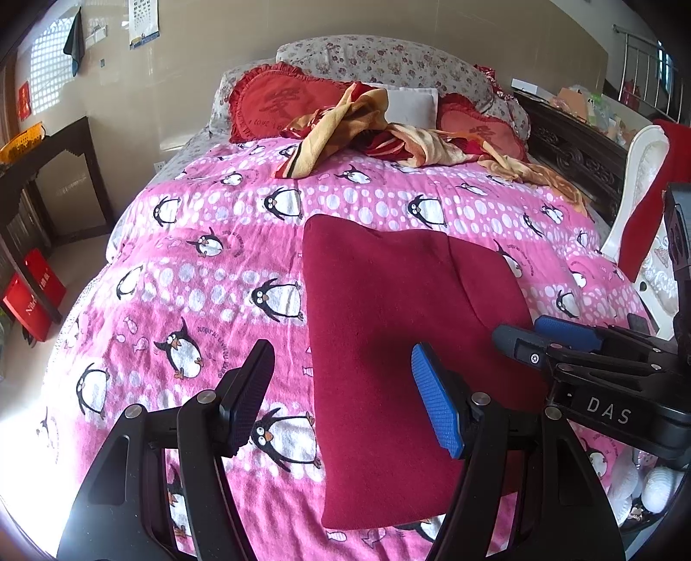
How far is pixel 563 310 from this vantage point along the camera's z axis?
0.269 metres

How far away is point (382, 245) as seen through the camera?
0.742 ft

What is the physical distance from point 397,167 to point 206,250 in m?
0.336

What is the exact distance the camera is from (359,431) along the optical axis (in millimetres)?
139

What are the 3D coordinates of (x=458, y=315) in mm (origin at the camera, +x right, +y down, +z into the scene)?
(90, 25, 192)

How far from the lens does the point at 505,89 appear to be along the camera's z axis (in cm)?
100.9

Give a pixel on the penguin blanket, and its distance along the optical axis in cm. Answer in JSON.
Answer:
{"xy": [207, 268], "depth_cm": 26.8}

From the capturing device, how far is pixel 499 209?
339 millimetres

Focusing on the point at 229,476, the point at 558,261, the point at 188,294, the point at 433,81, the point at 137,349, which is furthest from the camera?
the point at 433,81

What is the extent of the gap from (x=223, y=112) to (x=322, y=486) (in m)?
1.047

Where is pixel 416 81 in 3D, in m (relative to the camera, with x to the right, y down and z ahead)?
(0.275, -0.749, 0.758)

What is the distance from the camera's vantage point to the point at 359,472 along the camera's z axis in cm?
12.6

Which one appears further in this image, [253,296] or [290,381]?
[253,296]

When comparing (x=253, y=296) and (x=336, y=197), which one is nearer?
(x=253, y=296)

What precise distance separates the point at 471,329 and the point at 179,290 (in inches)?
10.93

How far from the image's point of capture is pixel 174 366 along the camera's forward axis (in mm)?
195

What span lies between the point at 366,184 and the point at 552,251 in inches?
12.19

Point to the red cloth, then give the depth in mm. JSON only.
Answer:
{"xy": [402, 328], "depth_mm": 180}

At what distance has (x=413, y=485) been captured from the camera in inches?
4.56
